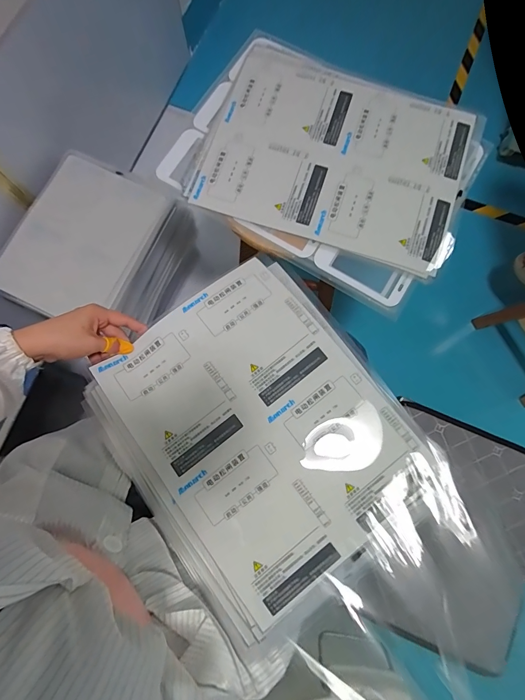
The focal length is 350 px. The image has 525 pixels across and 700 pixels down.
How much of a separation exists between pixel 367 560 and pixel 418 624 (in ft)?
0.774

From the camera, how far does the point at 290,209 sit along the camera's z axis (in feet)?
1.676

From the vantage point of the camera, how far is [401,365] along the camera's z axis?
1.225m

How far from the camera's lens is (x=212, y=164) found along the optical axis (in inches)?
20.99

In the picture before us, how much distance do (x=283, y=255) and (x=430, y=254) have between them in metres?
0.206

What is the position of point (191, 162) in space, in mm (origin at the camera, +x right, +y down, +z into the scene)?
(-109, -290, 541)

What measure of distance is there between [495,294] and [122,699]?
4.144 ft

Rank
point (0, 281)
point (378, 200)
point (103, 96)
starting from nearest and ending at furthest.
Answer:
point (378, 200) → point (0, 281) → point (103, 96)

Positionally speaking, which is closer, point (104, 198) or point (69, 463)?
point (69, 463)

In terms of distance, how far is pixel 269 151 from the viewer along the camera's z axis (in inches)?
21.18

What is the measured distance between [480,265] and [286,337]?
3.231 feet

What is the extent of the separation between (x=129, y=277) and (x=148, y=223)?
0.144m

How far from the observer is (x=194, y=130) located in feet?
1.823

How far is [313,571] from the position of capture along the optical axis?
0.396 metres

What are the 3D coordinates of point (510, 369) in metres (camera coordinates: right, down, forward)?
(0.765, 0.059, 1.082)

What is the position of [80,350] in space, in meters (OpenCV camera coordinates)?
(-0.219, 0.000, 0.421)

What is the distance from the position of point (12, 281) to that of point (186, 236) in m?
0.449

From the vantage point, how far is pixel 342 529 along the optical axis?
0.403 metres

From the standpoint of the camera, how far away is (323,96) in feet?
1.810

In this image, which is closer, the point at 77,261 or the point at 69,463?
the point at 69,463

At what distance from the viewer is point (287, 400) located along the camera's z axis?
0.442m

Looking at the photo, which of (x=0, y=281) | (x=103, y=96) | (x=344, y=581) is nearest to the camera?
(x=344, y=581)

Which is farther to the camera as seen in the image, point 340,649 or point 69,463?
point 340,649
